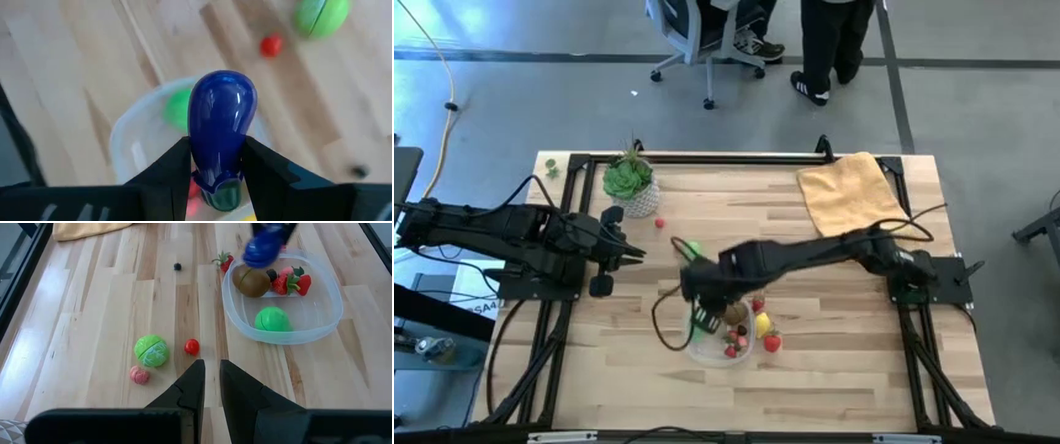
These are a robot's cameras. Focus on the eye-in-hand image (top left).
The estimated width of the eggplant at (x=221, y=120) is 0.026 m.
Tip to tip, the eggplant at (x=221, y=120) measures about 0.067 m.
